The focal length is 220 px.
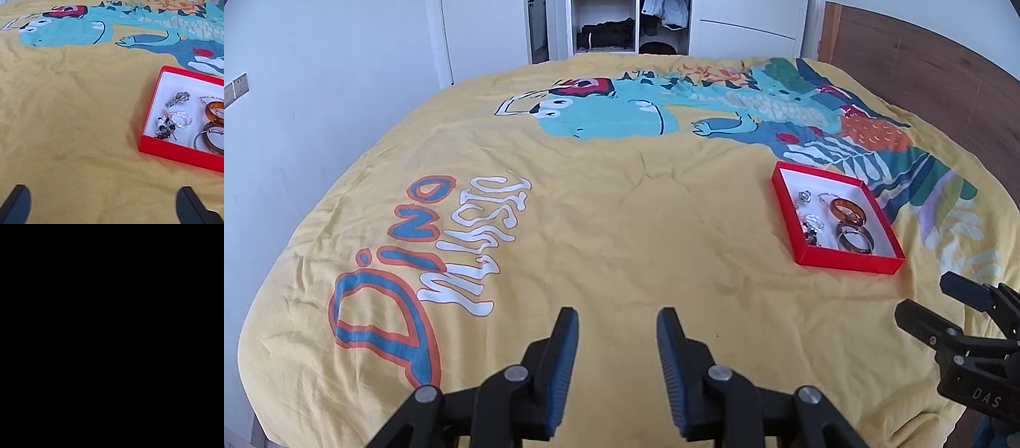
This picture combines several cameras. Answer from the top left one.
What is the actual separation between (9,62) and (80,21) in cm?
34.0

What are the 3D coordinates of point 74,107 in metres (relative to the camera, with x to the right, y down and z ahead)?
(-0.069, -0.008, 0.406)

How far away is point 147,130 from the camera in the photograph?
0.361 m

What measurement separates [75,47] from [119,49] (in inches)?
4.68

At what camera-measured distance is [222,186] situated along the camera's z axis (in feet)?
0.909

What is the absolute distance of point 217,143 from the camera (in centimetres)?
33.7

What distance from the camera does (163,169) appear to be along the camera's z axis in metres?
0.300

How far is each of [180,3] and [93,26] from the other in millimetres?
580

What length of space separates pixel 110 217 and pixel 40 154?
0.142 metres

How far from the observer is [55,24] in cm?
76.0

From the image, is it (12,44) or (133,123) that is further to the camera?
(12,44)

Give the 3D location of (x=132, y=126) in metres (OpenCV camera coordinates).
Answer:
(0.034, 0.024, 0.368)

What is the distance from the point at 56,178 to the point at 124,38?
47.3 cm

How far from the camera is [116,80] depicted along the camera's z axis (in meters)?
0.475

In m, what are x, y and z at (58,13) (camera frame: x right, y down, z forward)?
(-0.220, -0.421, 0.869)

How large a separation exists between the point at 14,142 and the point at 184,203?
307 millimetres

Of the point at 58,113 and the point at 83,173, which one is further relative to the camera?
the point at 58,113

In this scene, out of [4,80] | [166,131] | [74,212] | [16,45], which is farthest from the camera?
[16,45]

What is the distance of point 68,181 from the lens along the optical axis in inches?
11.23

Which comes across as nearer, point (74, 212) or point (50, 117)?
point (74, 212)

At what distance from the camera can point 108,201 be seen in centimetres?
26.4

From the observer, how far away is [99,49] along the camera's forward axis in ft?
1.894

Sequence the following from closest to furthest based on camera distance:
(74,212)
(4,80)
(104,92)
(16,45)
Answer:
(74,212) < (104,92) < (4,80) < (16,45)
